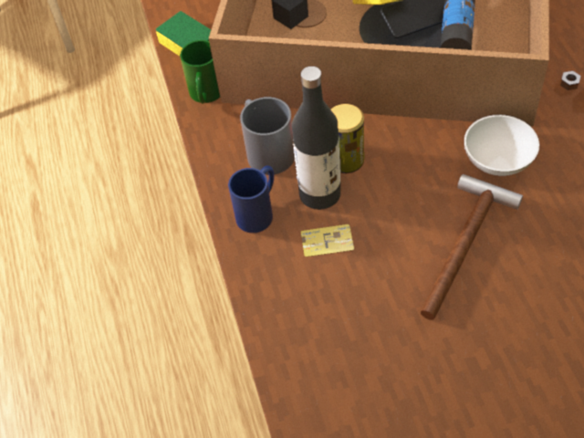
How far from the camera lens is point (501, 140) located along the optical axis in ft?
5.190

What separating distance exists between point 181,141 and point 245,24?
3.027 ft

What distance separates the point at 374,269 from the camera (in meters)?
1.447

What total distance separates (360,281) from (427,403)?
9.39 inches

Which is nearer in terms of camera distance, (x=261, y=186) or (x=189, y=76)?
(x=261, y=186)

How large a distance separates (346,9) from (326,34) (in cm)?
8.5

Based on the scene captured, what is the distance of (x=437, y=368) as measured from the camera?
1.335 meters

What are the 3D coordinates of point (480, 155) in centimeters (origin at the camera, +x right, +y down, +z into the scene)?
(34.4, -11.6, 156.7)

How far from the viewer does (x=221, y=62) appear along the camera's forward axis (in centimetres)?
160.4

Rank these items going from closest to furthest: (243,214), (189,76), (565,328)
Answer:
(565,328) < (243,214) < (189,76)

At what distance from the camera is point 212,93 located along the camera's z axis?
1682mm

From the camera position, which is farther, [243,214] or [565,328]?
[243,214]

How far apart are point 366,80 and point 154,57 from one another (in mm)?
1465

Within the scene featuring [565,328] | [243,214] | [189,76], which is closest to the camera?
[565,328]

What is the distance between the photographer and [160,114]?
272.9cm

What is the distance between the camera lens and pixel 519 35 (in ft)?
5.713

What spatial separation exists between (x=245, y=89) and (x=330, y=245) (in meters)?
0.375

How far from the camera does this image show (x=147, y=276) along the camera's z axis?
7.798 ft

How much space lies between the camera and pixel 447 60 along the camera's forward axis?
4.938 ft

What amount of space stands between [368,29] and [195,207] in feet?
3.050

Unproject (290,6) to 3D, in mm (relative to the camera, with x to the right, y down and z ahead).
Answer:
(-3, -434, 1756)

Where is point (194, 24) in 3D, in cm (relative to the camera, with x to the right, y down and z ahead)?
(-20.2, -40.4, 177.9)
